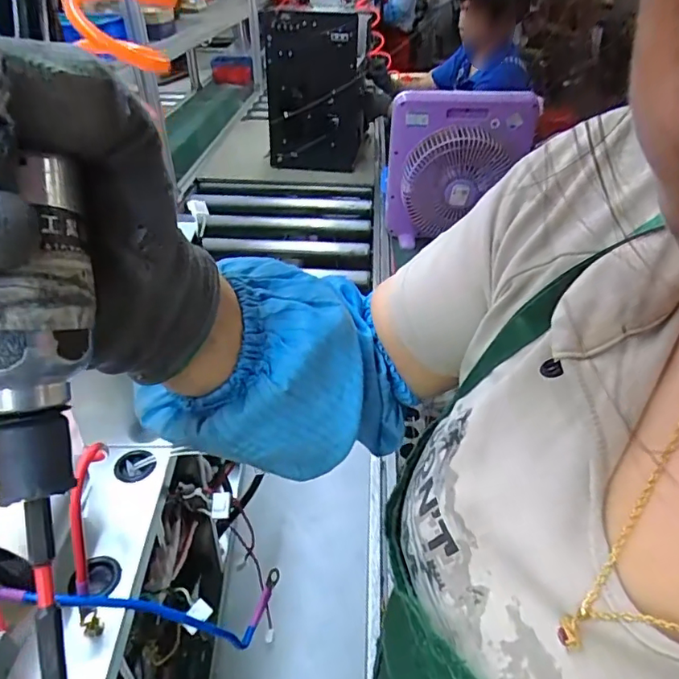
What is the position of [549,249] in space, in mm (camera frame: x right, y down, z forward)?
(95, -41, 236)

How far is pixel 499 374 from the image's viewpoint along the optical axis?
248 millimetres

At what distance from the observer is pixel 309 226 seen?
1502 millimetres

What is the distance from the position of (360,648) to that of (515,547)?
47.7 centimetres

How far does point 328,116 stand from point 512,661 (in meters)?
1.743

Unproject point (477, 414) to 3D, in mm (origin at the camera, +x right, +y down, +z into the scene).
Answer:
(64, 35, 243)

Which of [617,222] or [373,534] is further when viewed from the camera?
[373,534]

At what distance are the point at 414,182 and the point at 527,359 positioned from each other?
3.406 feet

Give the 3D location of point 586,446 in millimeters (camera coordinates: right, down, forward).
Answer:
(94, 41, 198)

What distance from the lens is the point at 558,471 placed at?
8.11 inches

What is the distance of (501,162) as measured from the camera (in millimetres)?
1190

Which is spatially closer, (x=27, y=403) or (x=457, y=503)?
(x=27, y=403)

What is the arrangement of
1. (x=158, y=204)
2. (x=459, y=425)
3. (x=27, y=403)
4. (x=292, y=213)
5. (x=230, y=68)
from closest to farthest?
(x=27, y=403), (x=158, y=204), (x=459, y=425), (x=292, y=213), (x=230, y=68)

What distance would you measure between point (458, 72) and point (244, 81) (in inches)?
46.53

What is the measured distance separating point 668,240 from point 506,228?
79 mm

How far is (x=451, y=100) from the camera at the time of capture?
1.115 metres

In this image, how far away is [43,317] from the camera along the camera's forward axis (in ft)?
0.465

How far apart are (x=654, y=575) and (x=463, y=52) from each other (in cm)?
210.9

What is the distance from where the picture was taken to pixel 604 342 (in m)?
0.198

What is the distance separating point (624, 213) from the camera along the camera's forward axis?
0.221m

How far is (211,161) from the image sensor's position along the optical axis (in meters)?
1.802

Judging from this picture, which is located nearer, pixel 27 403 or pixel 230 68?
pixel 27 403

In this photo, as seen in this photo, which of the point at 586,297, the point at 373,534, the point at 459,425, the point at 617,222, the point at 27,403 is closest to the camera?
the point at 27,403
